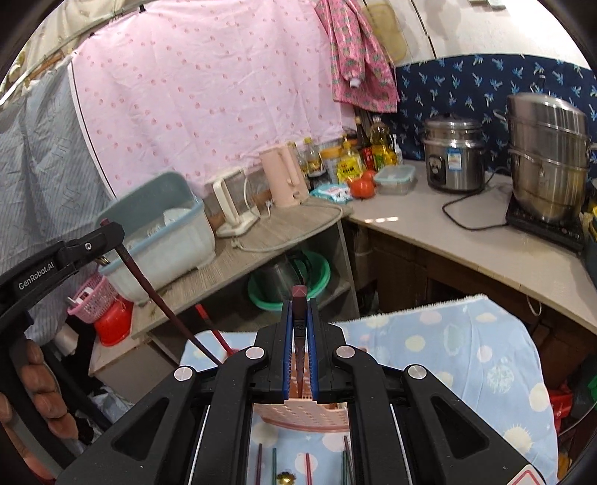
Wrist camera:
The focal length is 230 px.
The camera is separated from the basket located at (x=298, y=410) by 22.2 centimetres.
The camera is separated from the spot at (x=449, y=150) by 58.4 centimetres.
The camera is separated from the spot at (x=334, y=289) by 94.0 centimetres.
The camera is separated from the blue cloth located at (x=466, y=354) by 27.0 centimetres.
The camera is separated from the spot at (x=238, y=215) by 80.8 centimetres.
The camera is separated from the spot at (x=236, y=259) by 67.7 centimetres.
